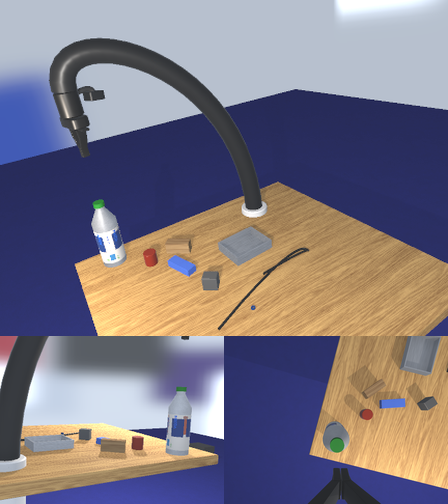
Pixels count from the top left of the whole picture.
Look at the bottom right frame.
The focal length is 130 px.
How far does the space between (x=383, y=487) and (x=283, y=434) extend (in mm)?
1116

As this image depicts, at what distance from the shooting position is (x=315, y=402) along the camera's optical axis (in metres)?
1.240

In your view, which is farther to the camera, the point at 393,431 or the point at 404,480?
the point at 404,480

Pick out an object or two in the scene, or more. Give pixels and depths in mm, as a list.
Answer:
- cylinder (366, 414): 436 mm
- block (374, 389): 434 mm
- tray (420, 354): 463 mm
- bottle (335, 433): 307 mm

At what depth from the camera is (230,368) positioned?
119.1cm

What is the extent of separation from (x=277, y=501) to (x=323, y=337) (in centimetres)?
161.9

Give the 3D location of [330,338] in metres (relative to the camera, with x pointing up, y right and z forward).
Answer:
(0.749, -0.046, 1.202)

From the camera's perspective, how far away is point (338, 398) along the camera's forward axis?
0.467 meters

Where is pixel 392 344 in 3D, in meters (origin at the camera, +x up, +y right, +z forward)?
(0.262, 0.198, 0.460)

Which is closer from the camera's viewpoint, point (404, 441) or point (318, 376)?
point (404, 441)

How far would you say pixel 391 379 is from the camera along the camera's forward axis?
0.469 m

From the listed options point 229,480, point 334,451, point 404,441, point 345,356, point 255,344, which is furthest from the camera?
point 229,480

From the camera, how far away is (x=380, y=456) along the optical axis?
1.602ft

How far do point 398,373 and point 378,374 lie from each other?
0.072 metres

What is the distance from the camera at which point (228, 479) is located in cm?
126.4

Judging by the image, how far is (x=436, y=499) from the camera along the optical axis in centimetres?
135.6

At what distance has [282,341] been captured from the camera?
119.0 cm

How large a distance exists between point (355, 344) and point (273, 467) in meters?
1.277
